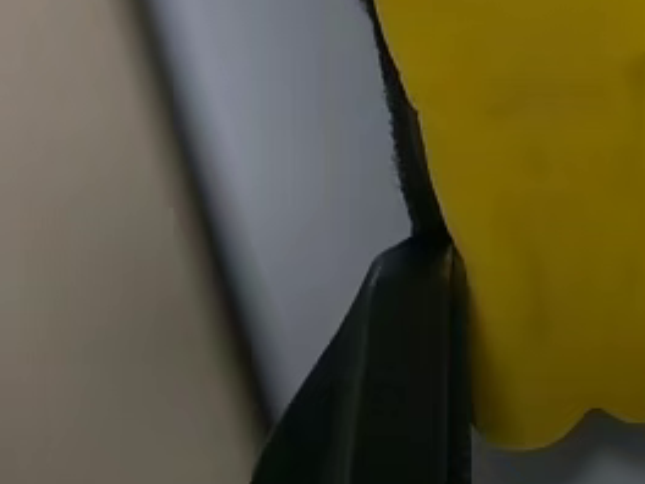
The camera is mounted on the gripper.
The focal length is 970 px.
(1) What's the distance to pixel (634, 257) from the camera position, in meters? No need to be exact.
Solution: 0.08 meters
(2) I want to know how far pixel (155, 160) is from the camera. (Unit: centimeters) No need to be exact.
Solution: 14 centimeters
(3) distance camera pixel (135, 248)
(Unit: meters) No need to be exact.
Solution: 0.13 meters
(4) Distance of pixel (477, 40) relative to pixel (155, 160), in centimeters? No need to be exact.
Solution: 6 centimeters
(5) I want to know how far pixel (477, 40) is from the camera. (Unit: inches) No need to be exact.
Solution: 3 inches
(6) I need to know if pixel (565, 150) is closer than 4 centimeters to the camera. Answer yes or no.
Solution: no
